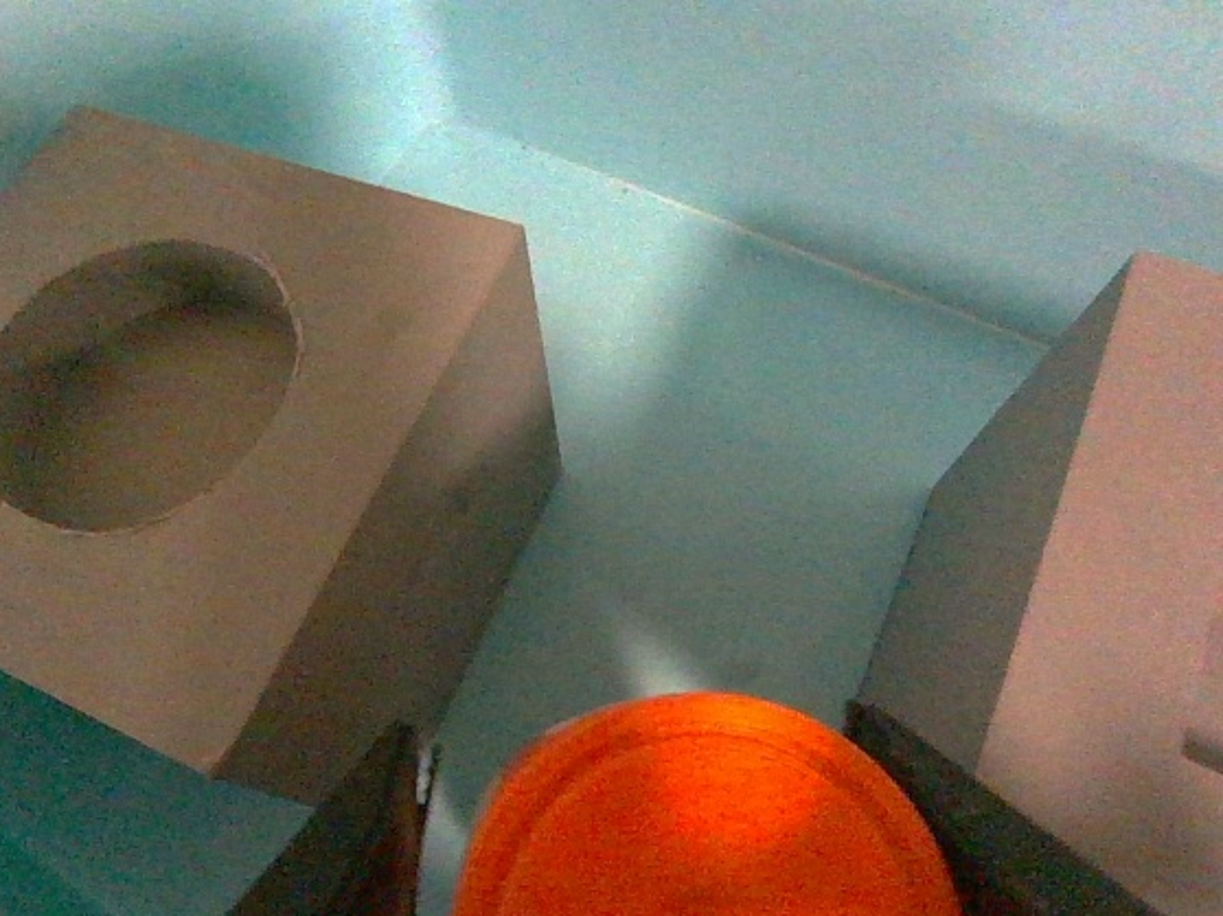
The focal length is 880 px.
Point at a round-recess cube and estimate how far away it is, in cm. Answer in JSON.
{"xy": [183, 428], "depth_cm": 13.6}
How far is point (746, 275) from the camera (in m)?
0.221
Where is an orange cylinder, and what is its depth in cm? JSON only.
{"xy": [709, 879], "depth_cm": 7.8}
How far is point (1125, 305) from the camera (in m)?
0.119
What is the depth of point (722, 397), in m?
0.208
